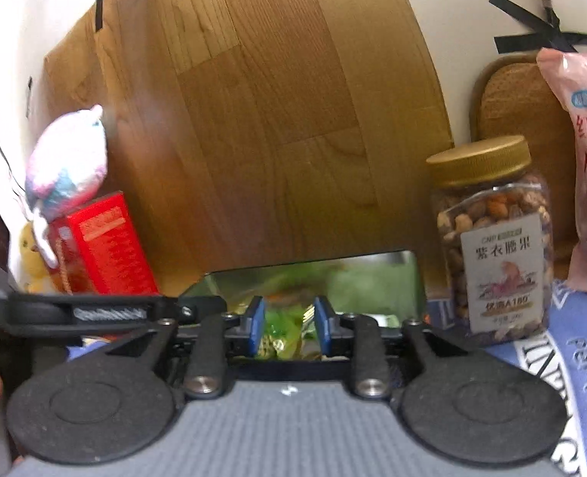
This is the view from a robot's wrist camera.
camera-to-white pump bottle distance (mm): Not in the image
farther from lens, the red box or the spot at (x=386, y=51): red box
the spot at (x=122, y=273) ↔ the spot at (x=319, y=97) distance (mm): 329
